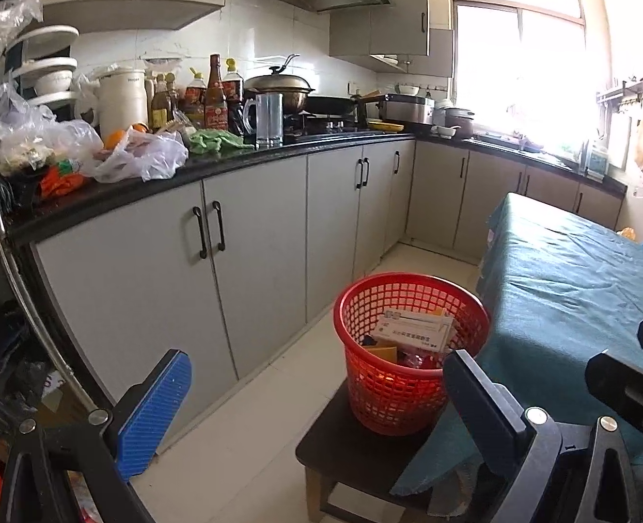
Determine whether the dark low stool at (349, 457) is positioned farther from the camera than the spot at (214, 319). No
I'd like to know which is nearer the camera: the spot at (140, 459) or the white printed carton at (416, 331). The spot at (140, 459) is closer.
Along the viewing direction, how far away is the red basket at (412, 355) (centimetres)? Its depth is about 37.5 cm.
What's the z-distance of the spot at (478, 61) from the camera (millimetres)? About 1688 mm from the camera.
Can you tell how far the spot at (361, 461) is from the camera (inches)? Somewhere near 13.8 in.
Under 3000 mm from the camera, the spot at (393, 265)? Yes
